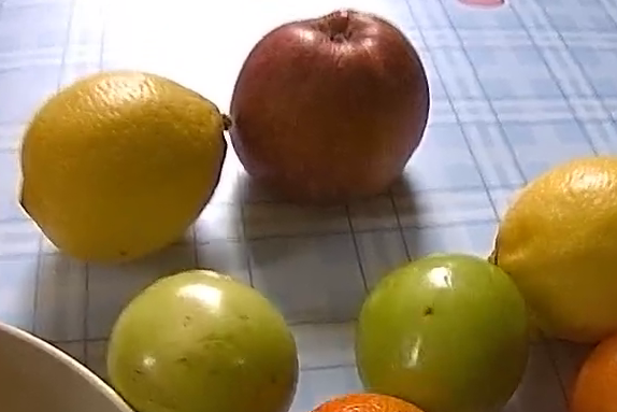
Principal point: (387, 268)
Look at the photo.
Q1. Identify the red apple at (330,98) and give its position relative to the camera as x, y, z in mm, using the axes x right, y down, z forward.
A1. (-9, -48, 232)

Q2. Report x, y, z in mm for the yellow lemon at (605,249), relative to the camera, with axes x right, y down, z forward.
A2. (66, -4, 209)

